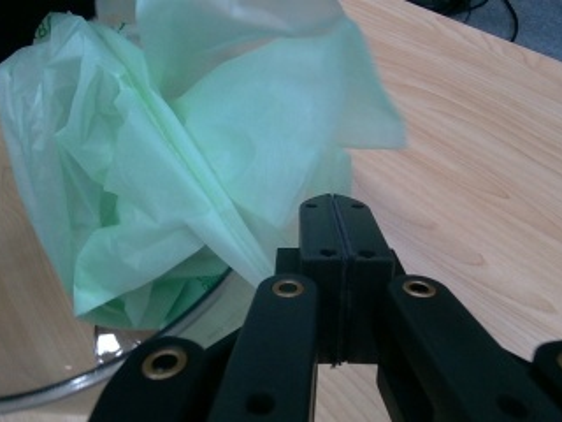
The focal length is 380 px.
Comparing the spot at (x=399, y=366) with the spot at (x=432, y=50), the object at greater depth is the spot at (x=432, y=50).
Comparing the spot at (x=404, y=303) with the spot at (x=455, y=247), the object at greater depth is the spot at (x=455, y=247).
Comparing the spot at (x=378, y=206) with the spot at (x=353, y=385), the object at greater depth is the spot at (x=378, y=206).
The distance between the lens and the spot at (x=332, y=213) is 4 inches.
